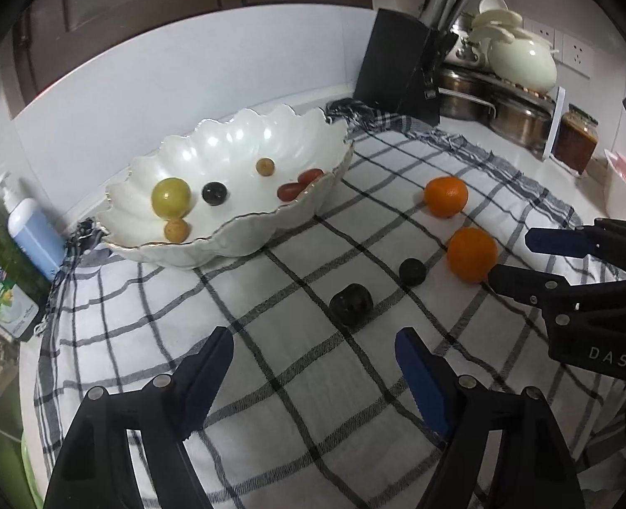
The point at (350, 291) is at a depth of 16.4 cm.
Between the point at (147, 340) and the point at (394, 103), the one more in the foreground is the point at (147, 340).
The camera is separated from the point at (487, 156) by 31.8 cm.
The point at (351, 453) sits 11.1 cm from the camera.
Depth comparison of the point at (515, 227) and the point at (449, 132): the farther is the point at (449, 132).
